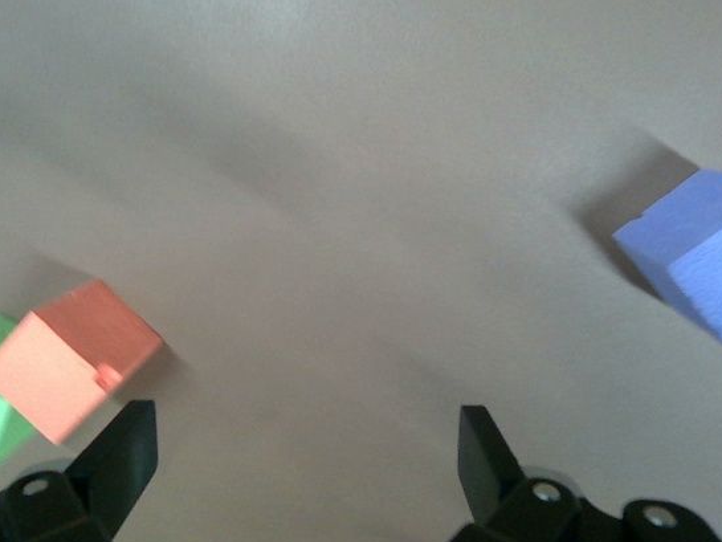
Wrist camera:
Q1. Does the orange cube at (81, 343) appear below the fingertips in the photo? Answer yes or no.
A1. No

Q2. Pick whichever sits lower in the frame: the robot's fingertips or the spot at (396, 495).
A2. The spot at (396, 495)

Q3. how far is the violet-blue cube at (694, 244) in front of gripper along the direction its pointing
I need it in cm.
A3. 7.6

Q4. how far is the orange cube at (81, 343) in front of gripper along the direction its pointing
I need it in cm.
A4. 12.4

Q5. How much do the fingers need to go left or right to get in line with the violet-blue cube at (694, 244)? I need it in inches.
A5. right by 6.8

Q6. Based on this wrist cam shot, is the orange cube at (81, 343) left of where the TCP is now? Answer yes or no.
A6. Yes

